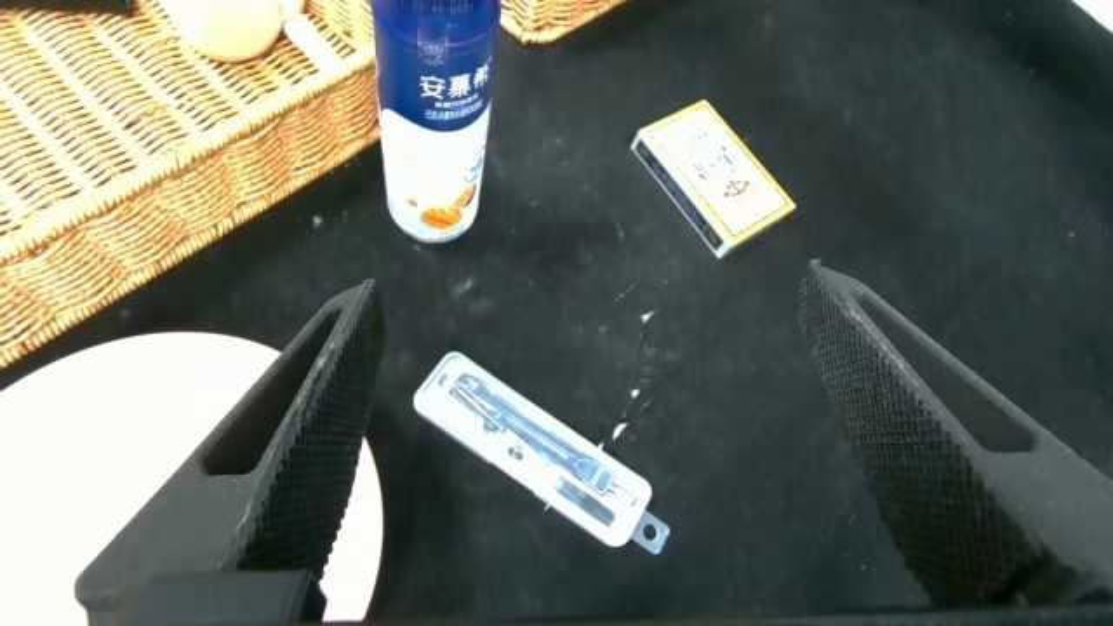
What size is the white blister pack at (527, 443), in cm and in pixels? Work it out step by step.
Actual span ≈ 14.5 cm
Endpoints: (429, 376), (665, 539)
Span in pixels = √((665 - 429)² + (539 - 376)²) = 287 px
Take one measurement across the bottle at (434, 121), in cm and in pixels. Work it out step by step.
Actual span ≈ 4.5 cm
Endpoints: (381, 121), (487, 121)
Span in pixels = 487 - 381 = 106 px
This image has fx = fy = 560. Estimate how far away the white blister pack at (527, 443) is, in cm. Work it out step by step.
Depth = focal length · actual span / span in pixels = 560 · 14.5 / 287 = 28.3 cm
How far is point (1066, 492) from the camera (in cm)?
7.0
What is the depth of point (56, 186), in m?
0.287
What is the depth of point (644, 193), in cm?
36.5
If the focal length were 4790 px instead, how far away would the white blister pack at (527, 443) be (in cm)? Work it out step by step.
Depth = focal length · actual span / span in pixels = 4790 · 14.5 / 287 = 242.0 cm
